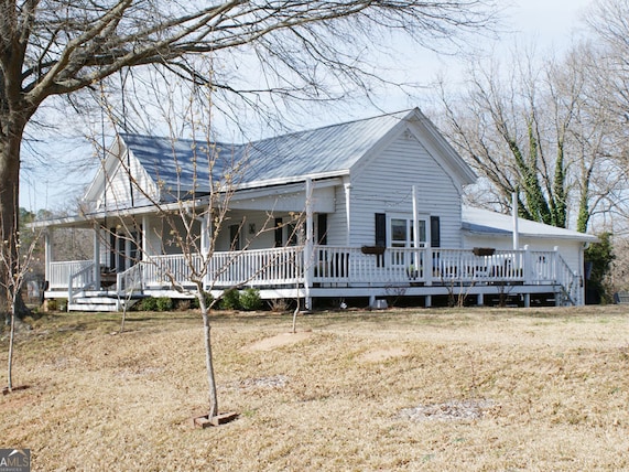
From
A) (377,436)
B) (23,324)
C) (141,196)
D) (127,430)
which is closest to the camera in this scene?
(377,436)

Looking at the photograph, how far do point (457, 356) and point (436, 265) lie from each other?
12444 millimetres

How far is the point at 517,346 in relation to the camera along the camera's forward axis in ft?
35.5

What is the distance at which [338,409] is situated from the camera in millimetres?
8821

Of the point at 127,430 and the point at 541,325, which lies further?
the point at 541,325

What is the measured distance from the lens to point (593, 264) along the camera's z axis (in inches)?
1344

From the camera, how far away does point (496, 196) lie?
49273 mm

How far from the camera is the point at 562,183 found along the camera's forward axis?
44873mm

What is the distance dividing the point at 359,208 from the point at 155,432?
1549 cm

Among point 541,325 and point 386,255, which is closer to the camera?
point 541,325

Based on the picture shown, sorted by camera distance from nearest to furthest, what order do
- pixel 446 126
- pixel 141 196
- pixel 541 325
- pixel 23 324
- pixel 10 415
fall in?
1. pixel 10 415
2. pixel 541 325
3. pixel 23 324
4. pixel 141 196
5. pixel 446 126

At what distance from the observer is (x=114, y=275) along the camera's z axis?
27.4 m

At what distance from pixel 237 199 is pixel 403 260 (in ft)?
16.5

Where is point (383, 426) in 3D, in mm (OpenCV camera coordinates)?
(696, 1907, 8009)

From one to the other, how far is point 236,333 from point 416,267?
8773 millimetres

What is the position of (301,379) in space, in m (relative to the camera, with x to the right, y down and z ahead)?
(-0.18, 1.91, 10.61)

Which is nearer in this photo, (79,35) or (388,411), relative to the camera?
(388,411)

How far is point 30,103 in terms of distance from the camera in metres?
18.0

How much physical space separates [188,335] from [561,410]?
8.63 meters

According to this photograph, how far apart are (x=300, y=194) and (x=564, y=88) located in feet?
85.1

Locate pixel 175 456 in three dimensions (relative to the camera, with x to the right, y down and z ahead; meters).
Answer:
(-1.42, 2.25, 8.15)

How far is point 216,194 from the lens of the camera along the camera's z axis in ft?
28.6

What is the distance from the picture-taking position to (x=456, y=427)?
7741 mm
